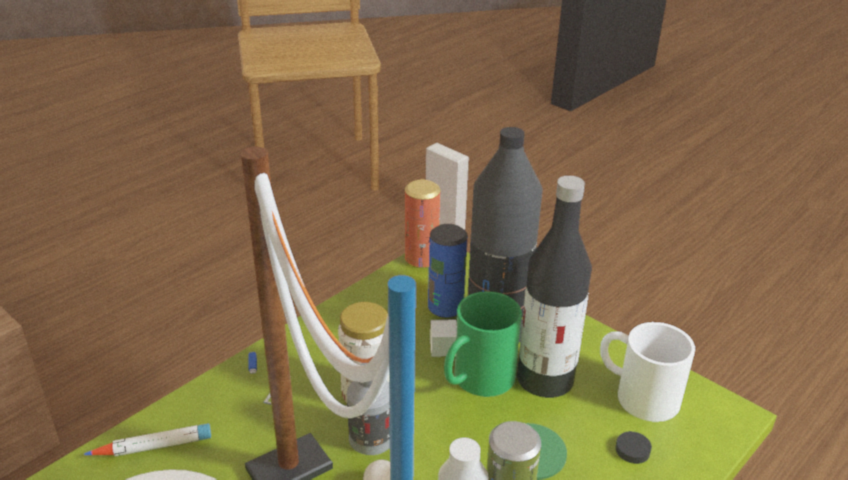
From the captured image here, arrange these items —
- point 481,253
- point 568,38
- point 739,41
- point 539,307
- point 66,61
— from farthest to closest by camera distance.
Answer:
point 739,41 → point 66,61 → point 568,38 → point 481,253 → point 539,307

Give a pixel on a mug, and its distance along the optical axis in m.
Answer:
(484, 349), 1.051 m

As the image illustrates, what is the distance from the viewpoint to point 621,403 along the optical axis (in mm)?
1088

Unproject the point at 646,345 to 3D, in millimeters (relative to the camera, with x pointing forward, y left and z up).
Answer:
(1094, -287, -136)

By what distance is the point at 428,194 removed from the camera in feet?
4.11

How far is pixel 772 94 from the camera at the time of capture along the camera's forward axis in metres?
3.67

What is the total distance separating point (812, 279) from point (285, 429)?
2103mm

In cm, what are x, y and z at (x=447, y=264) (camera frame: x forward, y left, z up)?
(116.8, -3.2, -3.4)

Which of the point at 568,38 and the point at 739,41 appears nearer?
the point at 568,38

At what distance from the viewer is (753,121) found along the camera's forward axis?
135.81 inches

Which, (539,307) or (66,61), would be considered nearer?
(539,307)

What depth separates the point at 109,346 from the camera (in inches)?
89.30

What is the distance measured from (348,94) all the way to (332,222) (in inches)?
39.18

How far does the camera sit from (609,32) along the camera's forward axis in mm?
3469

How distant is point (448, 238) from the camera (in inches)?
45.58

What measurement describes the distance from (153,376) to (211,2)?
8.290 feet

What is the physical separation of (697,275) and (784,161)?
35.11 inches

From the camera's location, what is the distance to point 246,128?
3330 mm
